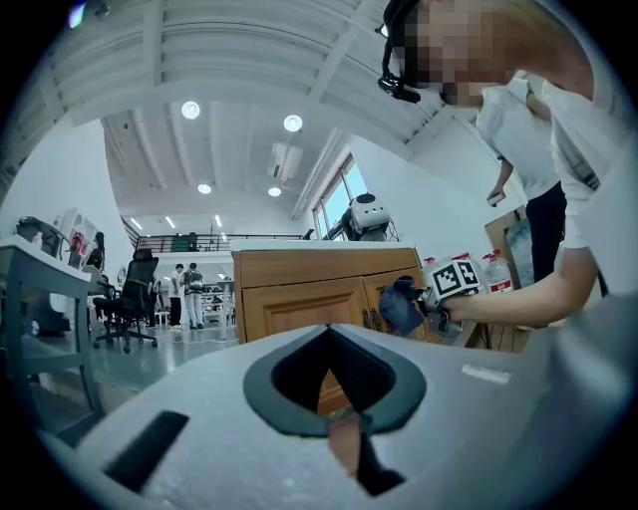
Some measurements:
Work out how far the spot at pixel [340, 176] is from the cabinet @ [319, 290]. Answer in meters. Close to 5.5 metres.
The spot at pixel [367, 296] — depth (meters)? Around 0.4 metres.
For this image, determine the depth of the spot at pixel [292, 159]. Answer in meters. Around 5.0 metres.
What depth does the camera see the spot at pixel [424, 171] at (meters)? I'd estimate 2.1 metres.
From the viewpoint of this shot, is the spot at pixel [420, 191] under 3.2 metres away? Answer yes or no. Yes.
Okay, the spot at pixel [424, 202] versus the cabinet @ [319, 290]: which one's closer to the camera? The cabinet @ [319, 290], I think.
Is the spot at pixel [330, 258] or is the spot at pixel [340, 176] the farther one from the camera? It would be the spot at pixel [340, 176].
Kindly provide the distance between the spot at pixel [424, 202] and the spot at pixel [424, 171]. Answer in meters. About 0.6 metres apart.
